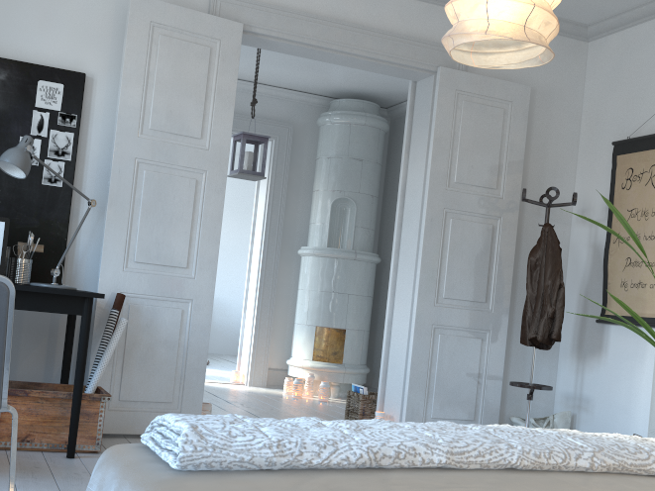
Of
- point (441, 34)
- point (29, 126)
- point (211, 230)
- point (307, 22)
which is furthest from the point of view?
point (441, 34)

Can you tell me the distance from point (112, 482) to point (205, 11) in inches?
159

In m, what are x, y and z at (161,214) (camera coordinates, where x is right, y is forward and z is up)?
(-0.90, 4.71, 0.17)

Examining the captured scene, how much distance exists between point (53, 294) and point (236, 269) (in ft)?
27.6

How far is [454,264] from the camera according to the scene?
547 cm

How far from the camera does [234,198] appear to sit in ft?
40.4

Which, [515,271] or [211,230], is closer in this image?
[211,230]

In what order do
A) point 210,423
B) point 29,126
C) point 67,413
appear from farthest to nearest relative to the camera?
point 29,126
point 67,413
point 210,423

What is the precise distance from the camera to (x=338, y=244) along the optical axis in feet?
26.6

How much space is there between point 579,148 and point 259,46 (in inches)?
88.8

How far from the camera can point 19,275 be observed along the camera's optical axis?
13.9ft

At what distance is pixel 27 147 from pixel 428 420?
9.36 feet

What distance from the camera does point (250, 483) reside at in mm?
1234

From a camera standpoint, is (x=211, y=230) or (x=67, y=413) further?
(x=211, y=230)

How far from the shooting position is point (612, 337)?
17.8 ft

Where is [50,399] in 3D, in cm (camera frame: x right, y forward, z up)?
(-129, 400, -72)

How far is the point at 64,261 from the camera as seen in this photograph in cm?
462

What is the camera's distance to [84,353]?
3939 mm

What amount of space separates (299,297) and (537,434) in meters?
6.52

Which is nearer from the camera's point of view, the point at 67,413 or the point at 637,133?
the point at 67,413

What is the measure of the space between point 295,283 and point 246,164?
217 centimetres

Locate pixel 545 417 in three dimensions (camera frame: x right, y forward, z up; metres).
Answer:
(1.38, 5.63, -1.09)

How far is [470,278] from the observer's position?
18.1 ft
